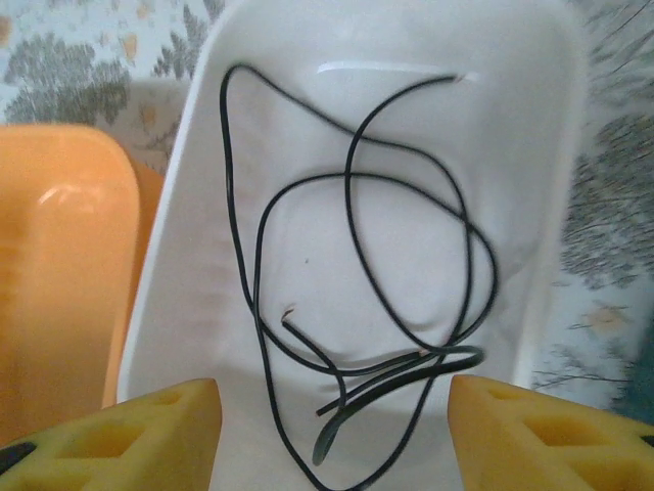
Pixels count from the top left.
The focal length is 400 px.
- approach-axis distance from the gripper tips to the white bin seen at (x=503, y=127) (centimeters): 14
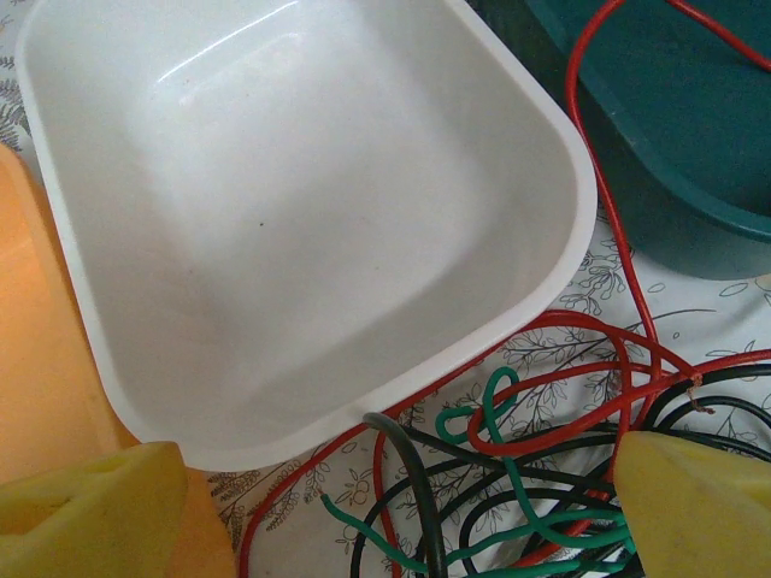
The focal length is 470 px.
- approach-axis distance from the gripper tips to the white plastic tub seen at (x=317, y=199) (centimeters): 15
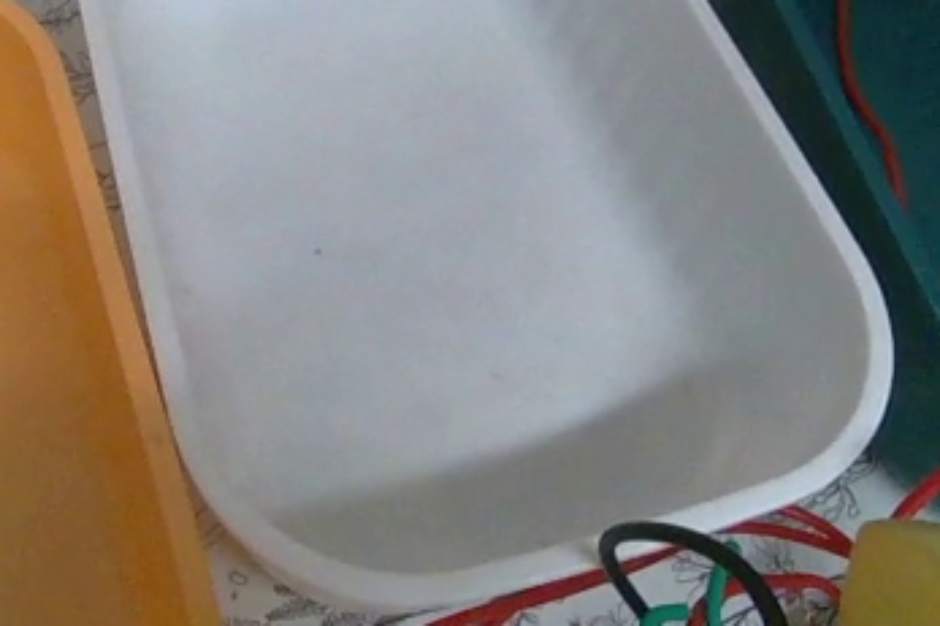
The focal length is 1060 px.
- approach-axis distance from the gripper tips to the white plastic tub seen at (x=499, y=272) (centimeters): 20
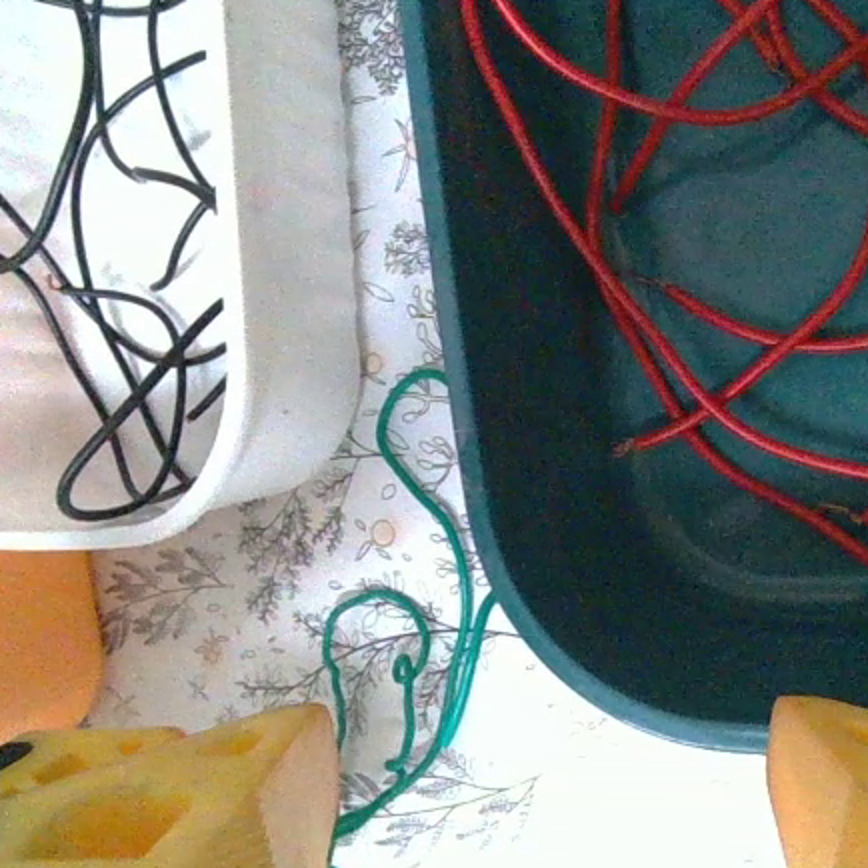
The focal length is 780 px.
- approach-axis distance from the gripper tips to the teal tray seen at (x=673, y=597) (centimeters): 9
